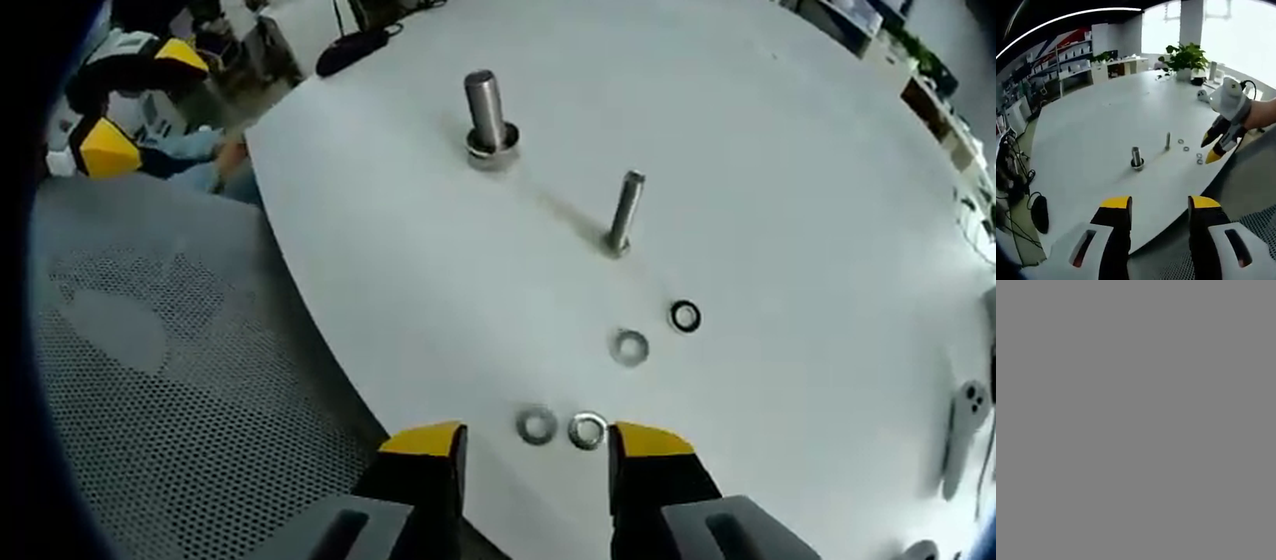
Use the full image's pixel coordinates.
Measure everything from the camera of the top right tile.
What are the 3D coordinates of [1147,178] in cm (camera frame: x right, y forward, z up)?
(2.7, 30.5, -9.7)

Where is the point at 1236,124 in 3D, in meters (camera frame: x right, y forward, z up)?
(0.196, 0.183, 0.034)

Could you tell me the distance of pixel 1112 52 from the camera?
3185 millimetres

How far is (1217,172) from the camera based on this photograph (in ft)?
0.922

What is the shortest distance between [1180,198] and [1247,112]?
23.9cm

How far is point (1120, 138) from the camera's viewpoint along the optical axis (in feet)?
1.415

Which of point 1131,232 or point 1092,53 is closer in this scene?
point 1131,232

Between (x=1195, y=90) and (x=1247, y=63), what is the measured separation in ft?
6.946

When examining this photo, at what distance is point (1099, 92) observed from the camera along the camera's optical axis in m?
0.843

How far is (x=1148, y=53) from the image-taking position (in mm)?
3546

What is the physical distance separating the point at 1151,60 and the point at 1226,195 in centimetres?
439.5

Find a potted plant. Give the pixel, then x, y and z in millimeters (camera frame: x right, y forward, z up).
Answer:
[1185, 60], at (361, 779, 642)

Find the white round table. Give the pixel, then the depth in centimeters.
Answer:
(1097,122), 52.5 centimeters

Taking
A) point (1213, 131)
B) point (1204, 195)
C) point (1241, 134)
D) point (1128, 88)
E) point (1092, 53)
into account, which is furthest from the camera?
point (1092, 53)

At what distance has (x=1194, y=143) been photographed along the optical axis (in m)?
0.376

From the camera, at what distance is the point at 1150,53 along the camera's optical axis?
3479mm

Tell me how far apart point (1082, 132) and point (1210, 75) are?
124.4cm

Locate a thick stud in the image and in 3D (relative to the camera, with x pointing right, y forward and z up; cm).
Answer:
(1137,158), at (0.2, 30.0, -4.3)

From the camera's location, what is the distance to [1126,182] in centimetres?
30.3

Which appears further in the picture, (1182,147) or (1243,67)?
(1243,67)

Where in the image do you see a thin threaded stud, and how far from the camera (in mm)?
(1167, 141), 353 mm
